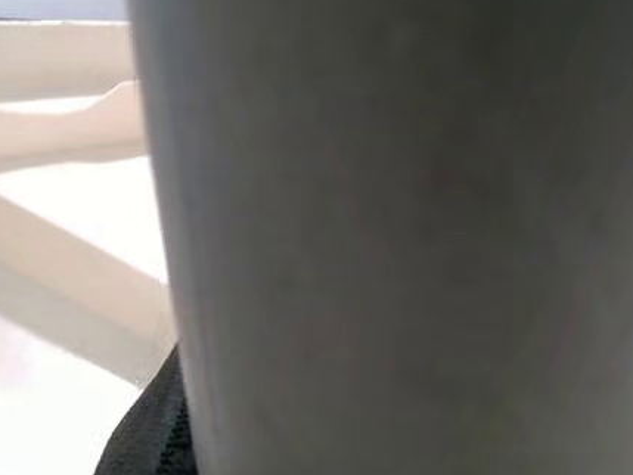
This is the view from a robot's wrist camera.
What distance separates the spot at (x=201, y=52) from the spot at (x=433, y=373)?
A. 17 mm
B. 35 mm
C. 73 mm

B.

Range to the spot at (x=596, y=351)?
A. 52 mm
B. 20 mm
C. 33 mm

A.

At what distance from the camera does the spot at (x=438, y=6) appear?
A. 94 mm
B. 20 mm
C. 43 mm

C.

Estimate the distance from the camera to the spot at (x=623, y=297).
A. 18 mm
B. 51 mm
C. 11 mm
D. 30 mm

B.

